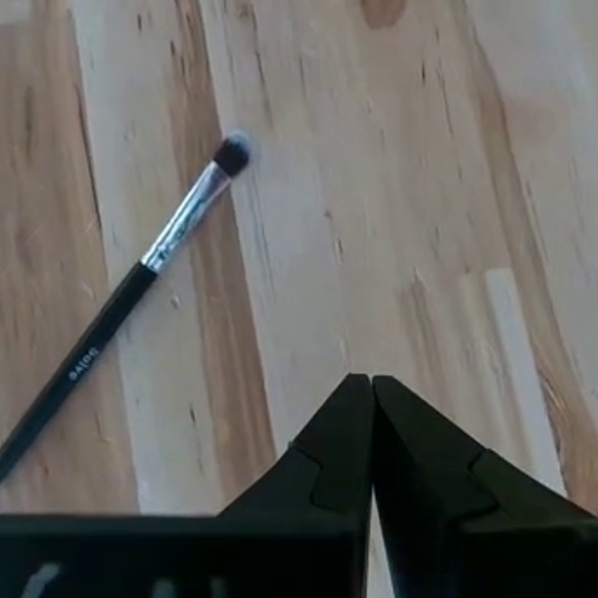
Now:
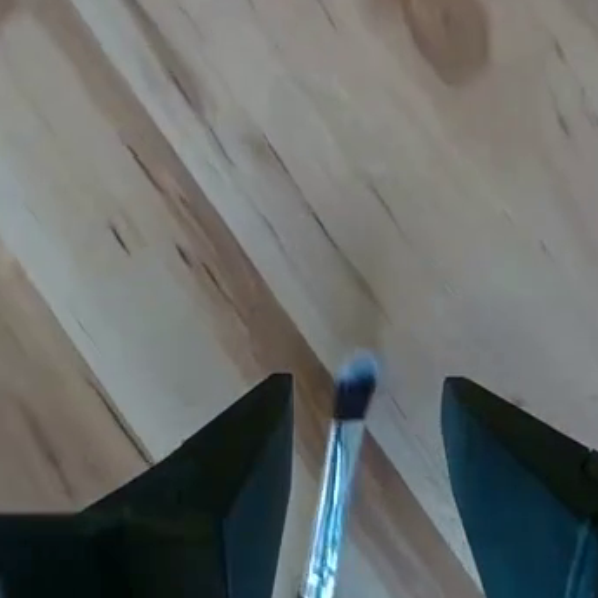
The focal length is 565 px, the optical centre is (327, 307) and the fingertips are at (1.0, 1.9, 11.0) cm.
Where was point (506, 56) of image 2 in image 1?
[407, 26]
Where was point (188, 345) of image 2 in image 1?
[149, 98]
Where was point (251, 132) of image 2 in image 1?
[244, 1]
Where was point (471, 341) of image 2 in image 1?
[316, 164]
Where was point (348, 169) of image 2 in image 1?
[291, 45]
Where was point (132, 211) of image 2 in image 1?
[153, 9]
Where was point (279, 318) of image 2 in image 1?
[210, 107]
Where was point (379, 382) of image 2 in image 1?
[252, 165]
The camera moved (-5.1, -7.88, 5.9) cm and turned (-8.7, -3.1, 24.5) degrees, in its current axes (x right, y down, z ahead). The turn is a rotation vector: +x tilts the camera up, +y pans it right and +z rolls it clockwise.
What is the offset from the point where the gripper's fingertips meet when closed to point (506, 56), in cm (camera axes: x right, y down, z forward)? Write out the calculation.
Match in image 1: (407, 26)
Lens distortion: small
Without the rotation = (407, 26) rotated by (8.7, 3.1, -24.5) degrees = (291, -105)
Parallax in x = 291 - 506 = -215 px
Pixels from centre = 291 - 327 = -36 px
Depth = (focal length * move right - pixels from centre * move ahead) / parallax = (565 * (-5.1) - (-36) * 5.9) / (-215) = (-2881.5 - (-212.4)) / (-215) = -2669.1 / (-215) = 12.4 cm
Right of the camera = (x - centre x) * depth / focal length = (506 - 327) * 12.4 / 565 = 3.9 cm
Down from the camera = (y - centre y) * depth / focal length = (56 - 307) * 12.4 / 565 = -5.5 cm
From the fingertips = (right, down, depth) - fingertips = (3.9, -5.5, 12.4) - (1.0, 1.9, 11.0) = (2.9, -7.4, 1.4) cm
Would closing now pinch that exact spot? no
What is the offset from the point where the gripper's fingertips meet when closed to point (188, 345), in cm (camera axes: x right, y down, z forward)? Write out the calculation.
Match in image 1: (149, 98)
Lens distortion: small
Without the rotation = (149, 98) rotated by (8.7, 3.1, -24.5) degrees = (81, 95)
Parallax in y = 95 - 345 = -250 px
Pixels from centre = 95 - 307 = -212 px
Depth = (focal length * move down - pixels from centre * move ahead) / parallax = (565 * (-7.88) - (-212) * 5.9) / (-250) = (-4452.2 - (-1250.8)) / (-250) = -3201.4 / (-250) = 12.8 cm
Right of the camera = (x - centre x) * depth / focal length = (188 - 327) * 12.8 / 565 = -3.1 cm
Down from the camera = (y - centre y) * depth / focal length = (345 - 307) * 12.8 / 565 = 0.9 cm
From the fingertips = (right, down, depth) - fingertips = (-3.1, 0.9, 12.8) - (1.0, 1.9, 11.0) = (-4.1, -1.0, 1.8) cm
Would closing now pinch that exact spot? no
